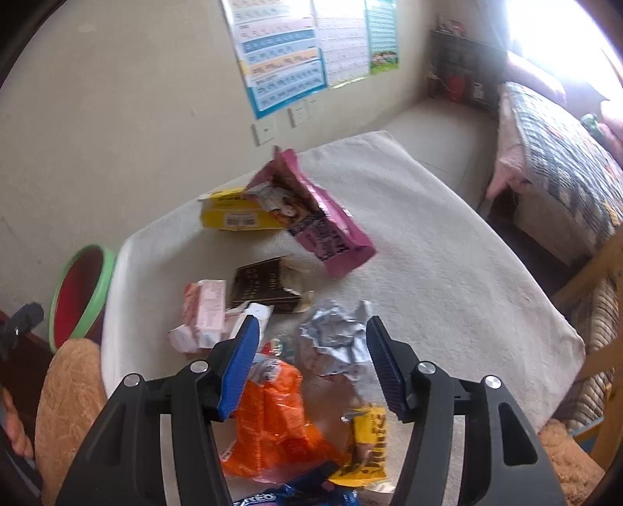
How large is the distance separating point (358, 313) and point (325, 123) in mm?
1020

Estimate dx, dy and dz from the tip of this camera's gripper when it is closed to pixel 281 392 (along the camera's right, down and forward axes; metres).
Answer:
(-0.022, 0.053, 0.017)

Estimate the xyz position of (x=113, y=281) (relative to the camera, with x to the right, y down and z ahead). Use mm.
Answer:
(-316, 31, 282)

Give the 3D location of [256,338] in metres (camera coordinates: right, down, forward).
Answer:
(-0.028, 0.039, 0.115)

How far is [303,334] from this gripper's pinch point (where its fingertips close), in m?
0.057

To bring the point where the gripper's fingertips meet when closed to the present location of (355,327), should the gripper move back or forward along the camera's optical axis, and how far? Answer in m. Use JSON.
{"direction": "forward", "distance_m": 0.042}

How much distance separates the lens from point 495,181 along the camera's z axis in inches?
15.03

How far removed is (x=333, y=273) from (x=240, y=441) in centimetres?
18.5

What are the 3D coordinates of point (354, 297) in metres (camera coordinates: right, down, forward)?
(0.043, 0.036, 0.240)

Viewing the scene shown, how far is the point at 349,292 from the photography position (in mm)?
244

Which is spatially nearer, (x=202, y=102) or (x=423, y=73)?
(x=202, y=102)

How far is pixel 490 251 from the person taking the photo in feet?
0.788

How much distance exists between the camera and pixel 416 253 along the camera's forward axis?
0.843 ft

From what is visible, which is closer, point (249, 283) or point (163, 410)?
point (163, 410)

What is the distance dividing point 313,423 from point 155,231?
1.250 feet

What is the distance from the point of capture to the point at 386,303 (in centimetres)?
23.0

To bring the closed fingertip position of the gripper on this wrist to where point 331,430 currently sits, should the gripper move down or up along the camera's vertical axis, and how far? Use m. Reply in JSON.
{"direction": "down", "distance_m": 0.109}

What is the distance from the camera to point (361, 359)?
0.160 meters

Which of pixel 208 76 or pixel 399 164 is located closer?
pixel 399 164

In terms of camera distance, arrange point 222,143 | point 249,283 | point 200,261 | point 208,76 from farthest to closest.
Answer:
point 222,143 → point 208,76 → point 200,261 → point 249,283

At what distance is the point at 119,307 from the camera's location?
0.267 meters

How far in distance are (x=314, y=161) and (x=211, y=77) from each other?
0.462 meters

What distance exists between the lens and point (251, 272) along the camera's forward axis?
0.829ft

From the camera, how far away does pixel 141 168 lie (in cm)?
48.0

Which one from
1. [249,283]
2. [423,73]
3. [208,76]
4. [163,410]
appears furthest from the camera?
[423,73]

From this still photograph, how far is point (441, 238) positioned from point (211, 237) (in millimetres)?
308

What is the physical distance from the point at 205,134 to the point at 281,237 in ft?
1.724
